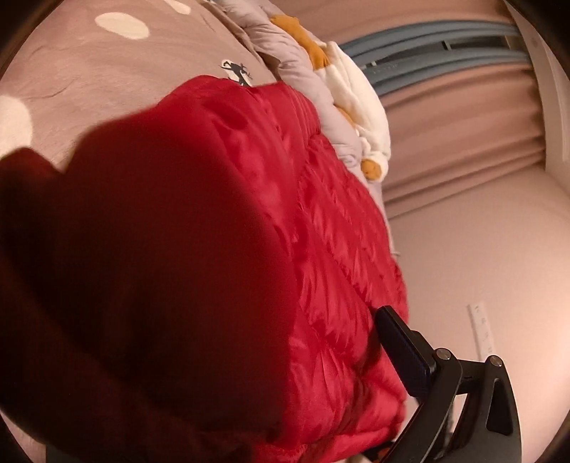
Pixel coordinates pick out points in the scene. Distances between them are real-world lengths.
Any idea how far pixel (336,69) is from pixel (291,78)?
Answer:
About 264 millimetres.
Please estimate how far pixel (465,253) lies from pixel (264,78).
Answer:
Roughly 1411 millimetres in a straight line.
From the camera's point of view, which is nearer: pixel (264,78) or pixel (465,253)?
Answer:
Pixel (264,78) is closer to the camera.
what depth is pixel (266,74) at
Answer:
That's 334 millimetres.
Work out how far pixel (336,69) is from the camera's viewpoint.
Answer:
Estimated at 502 millimetres.
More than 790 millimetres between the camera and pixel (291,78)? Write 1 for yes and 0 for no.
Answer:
0
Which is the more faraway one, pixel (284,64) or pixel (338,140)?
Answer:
That would be pixel (338,140).
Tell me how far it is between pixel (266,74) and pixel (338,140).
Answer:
Roughly 222 millimetres in a straight line.
